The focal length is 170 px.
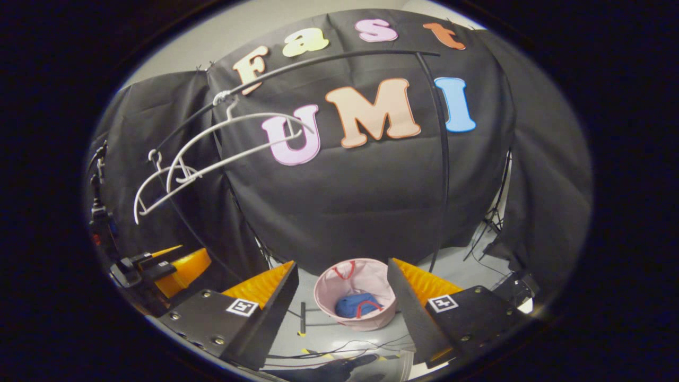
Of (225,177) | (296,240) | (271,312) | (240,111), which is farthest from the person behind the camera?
(296,240)

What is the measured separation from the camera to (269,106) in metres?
0.671

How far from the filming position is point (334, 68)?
0.528m

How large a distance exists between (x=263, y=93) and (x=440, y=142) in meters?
0.880

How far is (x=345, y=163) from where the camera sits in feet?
2.420

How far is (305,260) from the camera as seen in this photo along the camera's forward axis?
1.113 metres

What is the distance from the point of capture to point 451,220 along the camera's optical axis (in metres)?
0.801

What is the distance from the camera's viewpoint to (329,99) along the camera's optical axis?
60.0 centimetres

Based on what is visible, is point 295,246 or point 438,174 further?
point 295,246

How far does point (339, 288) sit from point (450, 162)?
36.04 inches

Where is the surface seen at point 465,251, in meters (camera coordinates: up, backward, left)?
(-0.513, -1.032, -1.008)

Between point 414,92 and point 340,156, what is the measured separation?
45.8 cm

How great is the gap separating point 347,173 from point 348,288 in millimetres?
738

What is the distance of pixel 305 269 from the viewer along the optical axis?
1221mm

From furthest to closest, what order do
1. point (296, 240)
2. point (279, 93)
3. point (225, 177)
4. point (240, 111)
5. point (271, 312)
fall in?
point (296, 240)
point (225, 177)
point (240, 111)
point (279, 93)
point (271, 312)

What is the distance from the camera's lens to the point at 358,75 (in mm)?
529

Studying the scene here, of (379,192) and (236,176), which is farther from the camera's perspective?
(236,176)

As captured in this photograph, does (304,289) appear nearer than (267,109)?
No

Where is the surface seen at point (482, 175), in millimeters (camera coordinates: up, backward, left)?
(111, -621, -708)

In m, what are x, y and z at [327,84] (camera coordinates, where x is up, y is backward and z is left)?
(0.538, -0.574, 0.060)

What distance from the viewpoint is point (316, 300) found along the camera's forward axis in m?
0.574

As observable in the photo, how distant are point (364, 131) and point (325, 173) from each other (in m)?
0.273

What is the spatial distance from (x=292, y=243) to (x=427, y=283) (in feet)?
3.435
